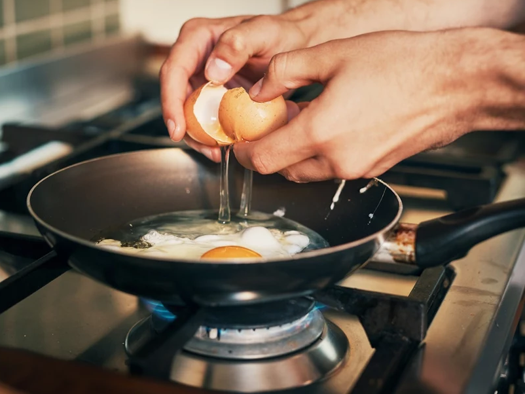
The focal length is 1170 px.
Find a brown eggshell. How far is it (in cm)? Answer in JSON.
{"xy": [250, 116], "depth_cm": 72.5}
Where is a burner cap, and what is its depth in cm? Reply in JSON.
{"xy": [254, 314], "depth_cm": 66.0}
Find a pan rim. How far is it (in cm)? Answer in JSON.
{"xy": [204, 262], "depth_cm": 59.3}
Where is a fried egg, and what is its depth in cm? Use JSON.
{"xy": [219, 245], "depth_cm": 72.6}
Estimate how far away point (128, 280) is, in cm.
62.3
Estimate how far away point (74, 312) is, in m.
0.721
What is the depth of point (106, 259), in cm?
61.4
